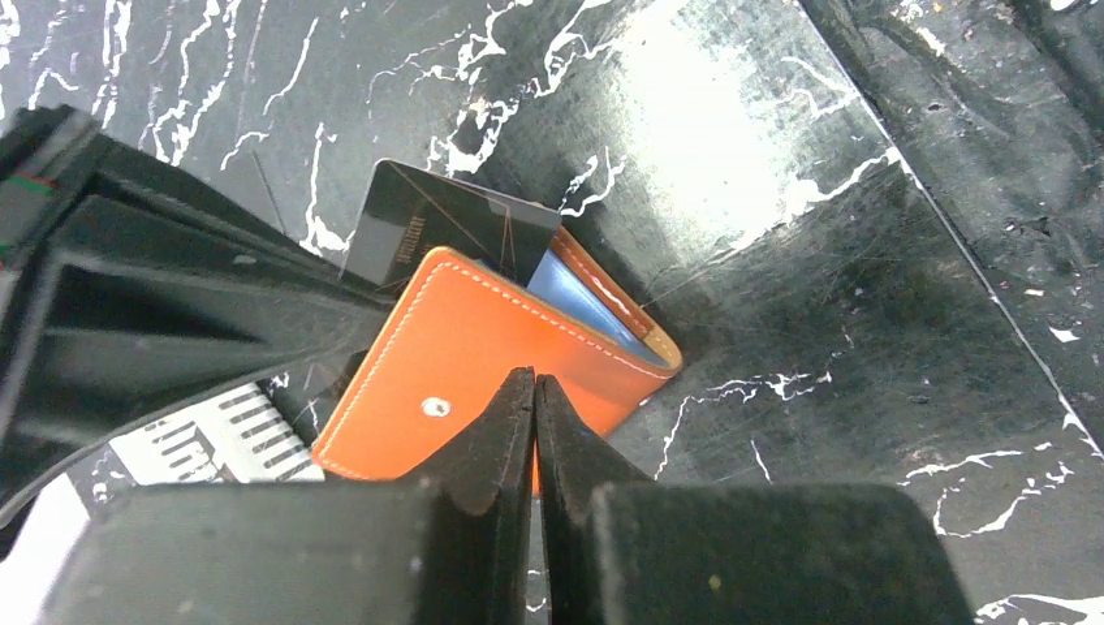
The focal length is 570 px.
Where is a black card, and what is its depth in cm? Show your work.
Pixel: (427, 211)
Edges: (361, 215), (535, 268)
Size in pixels = sqrt((535 - 361)^2 + (268 - 215)^2) = 182 px
Actual size ≈ 5.0 cm
Distance = focal length * actual size / size in pixels = 570 * 5.0 / 182 = 15.7 cm
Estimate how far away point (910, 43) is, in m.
0.13
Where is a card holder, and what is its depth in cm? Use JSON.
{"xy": [469, 328], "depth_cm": 15.6}
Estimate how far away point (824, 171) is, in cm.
14.2
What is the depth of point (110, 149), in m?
0.14
